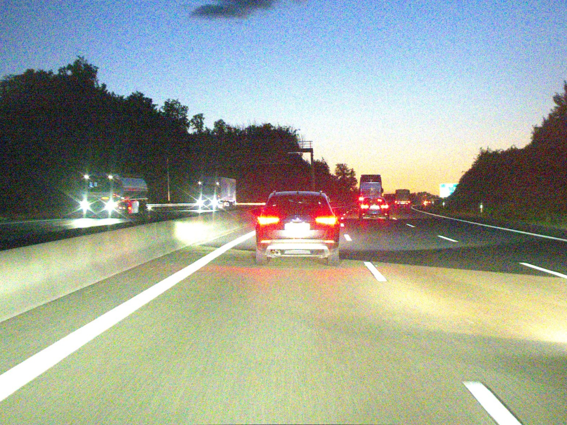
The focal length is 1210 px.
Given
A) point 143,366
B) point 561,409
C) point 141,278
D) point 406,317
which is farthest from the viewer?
point 141,278

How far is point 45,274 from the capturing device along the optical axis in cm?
1657

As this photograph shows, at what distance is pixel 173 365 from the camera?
35.7ft

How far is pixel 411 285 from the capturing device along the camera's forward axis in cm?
2070

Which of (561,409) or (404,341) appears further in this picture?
(404,341)

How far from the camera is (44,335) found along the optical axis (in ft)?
42.7

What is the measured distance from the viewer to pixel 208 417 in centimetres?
832

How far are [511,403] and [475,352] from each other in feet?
10.0

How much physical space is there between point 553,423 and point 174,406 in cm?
266

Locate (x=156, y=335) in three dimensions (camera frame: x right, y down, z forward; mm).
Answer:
(-1377, 1320, 13164)

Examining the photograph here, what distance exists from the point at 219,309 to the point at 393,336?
3.42 meters

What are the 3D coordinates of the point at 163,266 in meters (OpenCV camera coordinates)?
(-2.48, 1.11, 25.20)

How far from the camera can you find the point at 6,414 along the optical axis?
8.34 metres

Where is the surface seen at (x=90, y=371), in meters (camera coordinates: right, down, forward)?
(-1.65, 1.35, 10.39)

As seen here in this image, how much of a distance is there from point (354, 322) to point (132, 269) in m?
9.14

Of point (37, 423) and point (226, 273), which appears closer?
point (37, 423)

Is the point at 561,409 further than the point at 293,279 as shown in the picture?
No

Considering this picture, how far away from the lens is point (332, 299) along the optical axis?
701 inches

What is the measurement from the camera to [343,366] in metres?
10.9

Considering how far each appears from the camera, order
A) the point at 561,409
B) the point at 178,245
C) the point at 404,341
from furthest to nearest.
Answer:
the point at 178,245 → the point at 404,341 → the point at 561,409

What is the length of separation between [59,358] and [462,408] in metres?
4.15

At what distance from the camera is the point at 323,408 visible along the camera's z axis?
8.78 meters

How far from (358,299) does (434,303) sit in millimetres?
1188
